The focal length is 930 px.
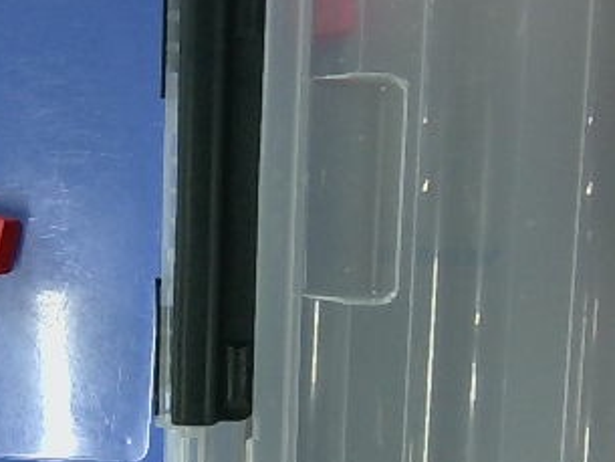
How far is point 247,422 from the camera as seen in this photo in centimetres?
35.7

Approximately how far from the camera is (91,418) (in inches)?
20.35

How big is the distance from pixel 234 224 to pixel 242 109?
0.043m

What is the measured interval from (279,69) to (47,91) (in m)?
0.213

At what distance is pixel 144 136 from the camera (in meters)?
0.517

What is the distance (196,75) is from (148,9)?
7.46 inches

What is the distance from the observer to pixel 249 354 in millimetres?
354

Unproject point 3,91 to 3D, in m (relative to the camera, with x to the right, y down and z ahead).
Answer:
(-0.167, -0.076, 0.514)

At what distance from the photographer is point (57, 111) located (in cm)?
51.5

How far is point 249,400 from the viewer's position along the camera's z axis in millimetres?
354

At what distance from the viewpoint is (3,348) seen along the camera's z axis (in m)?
0.515

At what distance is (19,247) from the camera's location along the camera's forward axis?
1.686 ft

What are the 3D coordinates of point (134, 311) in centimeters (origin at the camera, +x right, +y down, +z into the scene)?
(-9.7, 4.5, 51.8)

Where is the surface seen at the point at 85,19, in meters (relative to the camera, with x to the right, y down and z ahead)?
(-0.121, -0.115, 0.515)

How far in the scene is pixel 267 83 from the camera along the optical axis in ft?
1.145
